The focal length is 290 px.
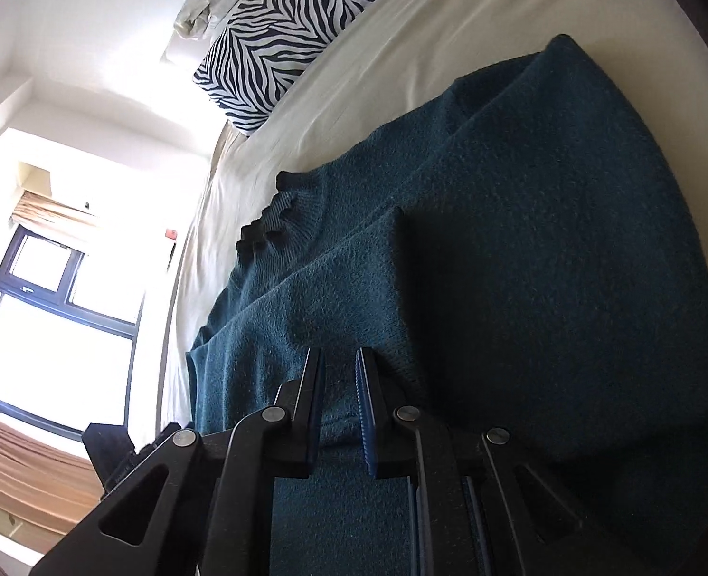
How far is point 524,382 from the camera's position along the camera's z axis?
8.2 cm

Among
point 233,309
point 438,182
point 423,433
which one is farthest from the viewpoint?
point 233,309

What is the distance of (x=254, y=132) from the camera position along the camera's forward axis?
1.850 feet

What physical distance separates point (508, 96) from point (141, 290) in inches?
111.86

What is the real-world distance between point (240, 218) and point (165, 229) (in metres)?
2.29

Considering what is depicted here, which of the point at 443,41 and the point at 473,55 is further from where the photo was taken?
the point at 443,41

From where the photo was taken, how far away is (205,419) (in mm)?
268

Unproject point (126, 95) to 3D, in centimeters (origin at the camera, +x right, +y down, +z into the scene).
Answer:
(-158.1, -134.7, 123.3)

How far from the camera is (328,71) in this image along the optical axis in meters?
0.33

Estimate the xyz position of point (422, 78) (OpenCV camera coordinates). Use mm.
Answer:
(51, -148, 165)

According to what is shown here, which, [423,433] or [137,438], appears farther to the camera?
[137,438]

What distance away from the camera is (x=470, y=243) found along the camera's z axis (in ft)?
0.37

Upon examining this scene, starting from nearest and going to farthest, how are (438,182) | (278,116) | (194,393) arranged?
1. (438,182)
2. (194,393)
3. (278,116)

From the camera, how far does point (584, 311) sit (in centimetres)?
7.0

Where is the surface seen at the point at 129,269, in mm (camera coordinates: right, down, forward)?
(-2022, -159, 2079)

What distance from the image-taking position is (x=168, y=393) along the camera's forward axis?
516 millimetres

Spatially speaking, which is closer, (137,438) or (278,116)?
(278,116)

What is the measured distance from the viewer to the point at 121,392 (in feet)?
5.73

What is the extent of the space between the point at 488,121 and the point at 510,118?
0.01m

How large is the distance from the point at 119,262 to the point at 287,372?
8.980 feet

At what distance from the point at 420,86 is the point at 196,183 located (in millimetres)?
2121

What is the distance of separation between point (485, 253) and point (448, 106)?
0.288 ft

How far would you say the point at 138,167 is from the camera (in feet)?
4.96
